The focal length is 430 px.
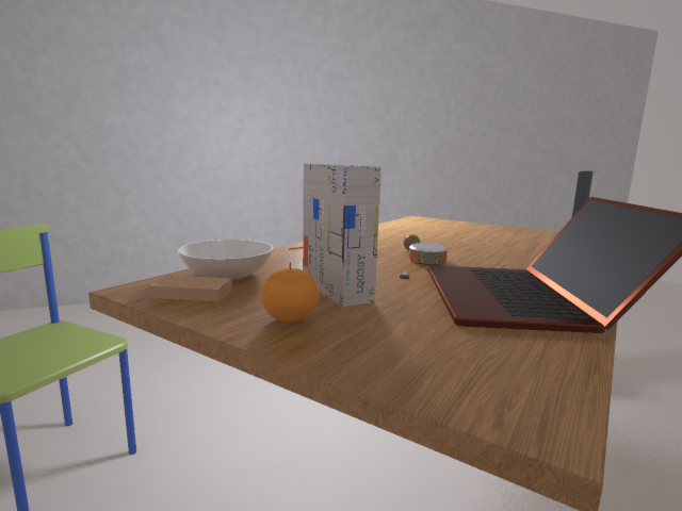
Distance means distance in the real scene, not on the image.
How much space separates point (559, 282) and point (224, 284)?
0.58m

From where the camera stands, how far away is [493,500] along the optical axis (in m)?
1.45

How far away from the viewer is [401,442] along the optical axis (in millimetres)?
1740

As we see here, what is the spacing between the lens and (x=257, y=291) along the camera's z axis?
0.73 m

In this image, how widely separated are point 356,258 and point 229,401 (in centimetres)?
158.9

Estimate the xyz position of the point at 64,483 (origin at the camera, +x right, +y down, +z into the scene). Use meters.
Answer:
(-0.957, 0.791, 1.476)

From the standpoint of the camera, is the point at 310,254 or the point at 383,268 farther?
the point at 383,268

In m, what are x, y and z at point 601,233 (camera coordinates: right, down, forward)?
(0.448, -0.038, 0.734)

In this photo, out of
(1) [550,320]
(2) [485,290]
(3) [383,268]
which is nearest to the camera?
(1) [550,320]

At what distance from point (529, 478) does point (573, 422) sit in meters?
0.08

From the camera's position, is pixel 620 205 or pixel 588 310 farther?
pixel 620 205

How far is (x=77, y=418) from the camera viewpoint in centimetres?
183.2

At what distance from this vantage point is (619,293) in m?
0.60

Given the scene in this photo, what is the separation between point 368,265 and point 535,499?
130.1 cm

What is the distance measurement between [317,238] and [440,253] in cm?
33.7

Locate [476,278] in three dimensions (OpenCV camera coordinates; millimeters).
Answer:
(257, 43, 807)

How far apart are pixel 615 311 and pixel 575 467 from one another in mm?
337

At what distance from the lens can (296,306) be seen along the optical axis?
56.8 centimetres

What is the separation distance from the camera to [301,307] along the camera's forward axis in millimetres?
571

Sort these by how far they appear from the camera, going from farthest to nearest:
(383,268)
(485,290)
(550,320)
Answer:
(383,268) → (485,290) → (550,320)

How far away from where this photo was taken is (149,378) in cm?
217.4

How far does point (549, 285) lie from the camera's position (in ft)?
2.53

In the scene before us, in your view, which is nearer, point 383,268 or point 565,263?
point 565,263
